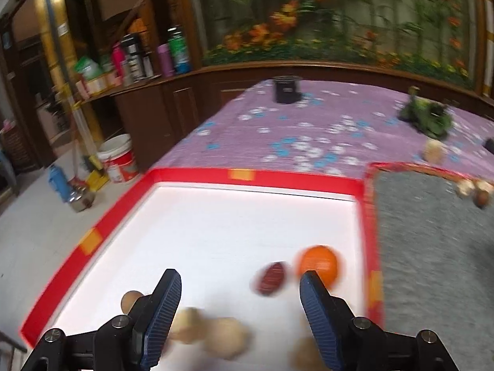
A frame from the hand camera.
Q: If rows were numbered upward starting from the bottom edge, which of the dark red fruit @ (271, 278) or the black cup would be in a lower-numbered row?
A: the dark red fruit
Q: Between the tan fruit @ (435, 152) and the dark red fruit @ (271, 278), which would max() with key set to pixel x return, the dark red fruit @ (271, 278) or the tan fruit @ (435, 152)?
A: the tan fruit
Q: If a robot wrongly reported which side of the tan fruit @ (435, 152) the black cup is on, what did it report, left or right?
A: right
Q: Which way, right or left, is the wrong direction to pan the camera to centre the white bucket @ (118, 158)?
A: right
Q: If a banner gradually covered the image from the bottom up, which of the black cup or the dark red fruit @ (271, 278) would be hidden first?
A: the dark red fruit
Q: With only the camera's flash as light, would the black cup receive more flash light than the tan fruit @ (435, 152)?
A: no
